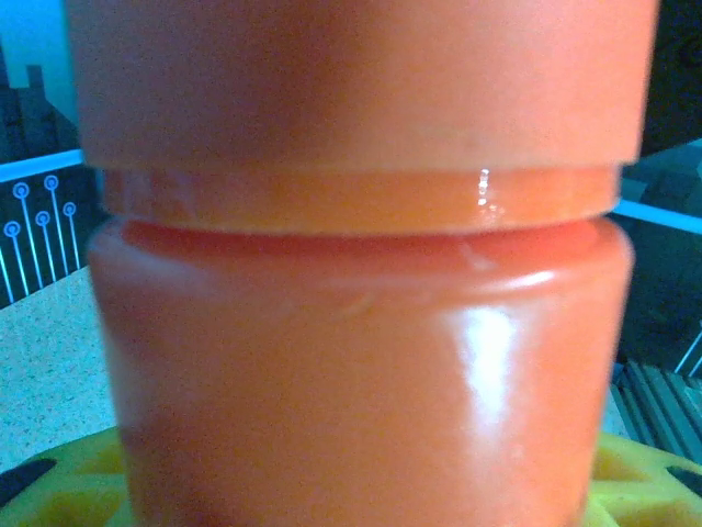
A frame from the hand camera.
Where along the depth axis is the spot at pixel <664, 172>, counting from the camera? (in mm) 493
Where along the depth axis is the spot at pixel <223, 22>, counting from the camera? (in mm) 41
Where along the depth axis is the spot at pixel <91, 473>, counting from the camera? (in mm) 61
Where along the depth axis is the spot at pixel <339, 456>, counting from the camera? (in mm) 45
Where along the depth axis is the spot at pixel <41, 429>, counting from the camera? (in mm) 354
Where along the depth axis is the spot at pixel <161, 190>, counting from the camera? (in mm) 48
